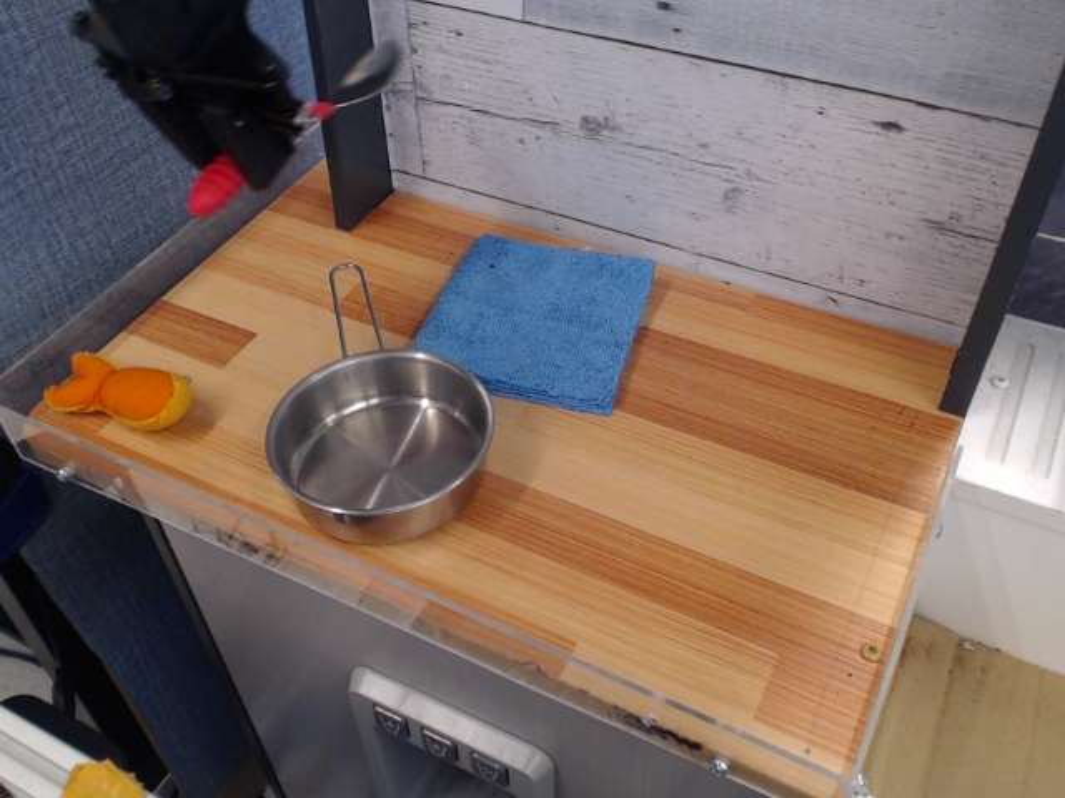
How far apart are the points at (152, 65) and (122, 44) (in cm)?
1.2
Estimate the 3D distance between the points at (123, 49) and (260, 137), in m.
0.055
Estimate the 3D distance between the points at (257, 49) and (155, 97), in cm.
5.5
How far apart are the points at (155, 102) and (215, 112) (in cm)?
3.5
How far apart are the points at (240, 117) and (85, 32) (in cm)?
7.0
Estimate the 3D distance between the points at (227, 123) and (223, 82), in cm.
1.9
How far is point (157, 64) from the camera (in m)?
0.363
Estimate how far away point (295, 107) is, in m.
0.369
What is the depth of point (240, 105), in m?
0.373
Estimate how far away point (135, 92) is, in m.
0.387
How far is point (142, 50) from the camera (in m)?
0.359
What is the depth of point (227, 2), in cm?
36.7
